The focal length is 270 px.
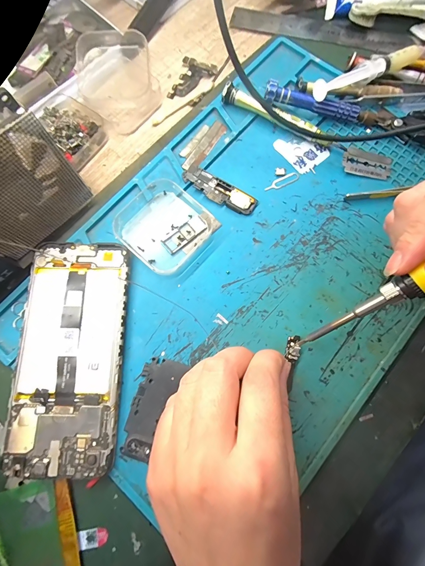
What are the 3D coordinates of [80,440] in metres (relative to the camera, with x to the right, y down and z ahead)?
(-0.088, 0.106, 0.180)

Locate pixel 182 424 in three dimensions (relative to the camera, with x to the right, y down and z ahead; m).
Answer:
(-0.016, 0.073, 0.138)

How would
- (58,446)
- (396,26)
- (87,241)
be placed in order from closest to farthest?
(58,446), (87,241), (396,26)

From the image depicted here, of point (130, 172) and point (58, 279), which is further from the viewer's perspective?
point (130, 172)

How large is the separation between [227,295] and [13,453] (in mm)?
179

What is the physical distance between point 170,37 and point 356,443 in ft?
1.326

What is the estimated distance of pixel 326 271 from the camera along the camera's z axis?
0.213 meters

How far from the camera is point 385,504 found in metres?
0.276

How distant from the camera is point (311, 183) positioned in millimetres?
231

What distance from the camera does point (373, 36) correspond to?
0.898ft

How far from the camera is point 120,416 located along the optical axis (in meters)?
0.188

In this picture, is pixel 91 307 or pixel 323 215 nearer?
pixel 91 307

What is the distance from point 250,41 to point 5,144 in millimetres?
261

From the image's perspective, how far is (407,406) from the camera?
7.52 inches

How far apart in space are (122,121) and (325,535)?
0.363m

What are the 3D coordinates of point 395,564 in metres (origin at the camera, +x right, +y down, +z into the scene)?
(0.158, 0.244, 0.232)

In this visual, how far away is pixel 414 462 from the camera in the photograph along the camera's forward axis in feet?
0.961

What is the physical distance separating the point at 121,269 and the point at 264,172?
0.146 metres

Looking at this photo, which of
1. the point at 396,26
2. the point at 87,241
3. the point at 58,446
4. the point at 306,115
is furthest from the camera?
the point at 396,26

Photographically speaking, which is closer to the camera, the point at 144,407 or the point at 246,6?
the point at 144,407

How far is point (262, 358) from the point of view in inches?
6.10

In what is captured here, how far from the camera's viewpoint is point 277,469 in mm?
117

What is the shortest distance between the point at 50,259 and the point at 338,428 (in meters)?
0.243
